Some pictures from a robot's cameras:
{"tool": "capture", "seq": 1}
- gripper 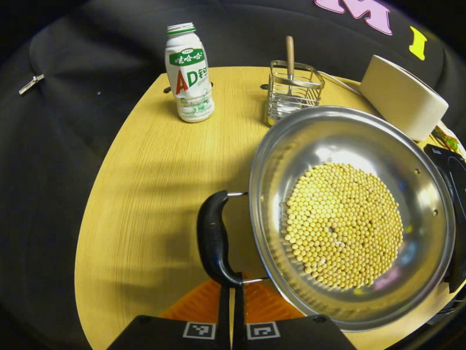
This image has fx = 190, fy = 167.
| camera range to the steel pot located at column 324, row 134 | 0.213 meters. |
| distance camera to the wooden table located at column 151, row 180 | 0.229 meters. |
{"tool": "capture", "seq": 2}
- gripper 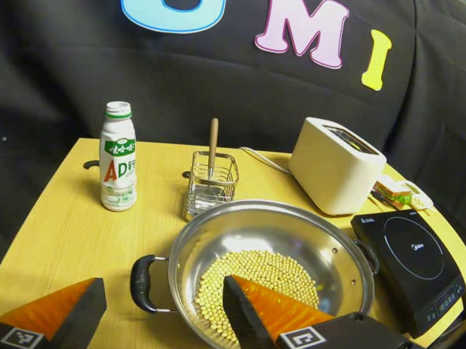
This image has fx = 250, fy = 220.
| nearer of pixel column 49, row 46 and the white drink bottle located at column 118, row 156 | The white drink bottle located at column 118, row 156. |
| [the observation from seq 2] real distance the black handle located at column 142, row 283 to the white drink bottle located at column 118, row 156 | 0.202 meters. |
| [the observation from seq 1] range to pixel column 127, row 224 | 0.191 meters. |
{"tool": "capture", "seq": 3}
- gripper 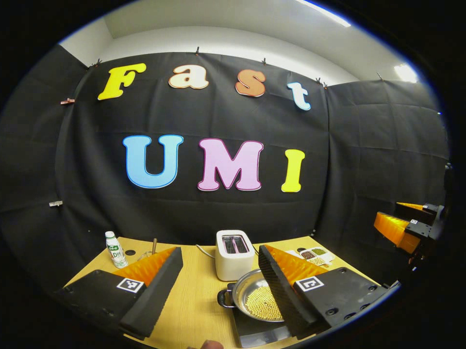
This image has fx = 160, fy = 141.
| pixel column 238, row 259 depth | 0.440 meters. |
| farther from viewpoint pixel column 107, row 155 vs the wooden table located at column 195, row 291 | Pixel column 107, row 155. |
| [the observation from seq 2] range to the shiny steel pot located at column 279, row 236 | 0.371 meters. |
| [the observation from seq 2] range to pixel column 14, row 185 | 0.517 meters. |
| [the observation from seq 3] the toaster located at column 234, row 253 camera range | 0.466 meters. |
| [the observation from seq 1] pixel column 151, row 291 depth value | 0.146 meters. |
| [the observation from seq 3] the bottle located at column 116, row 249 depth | 0.395 meters. |
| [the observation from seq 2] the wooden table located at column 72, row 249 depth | 0.278 meters. |
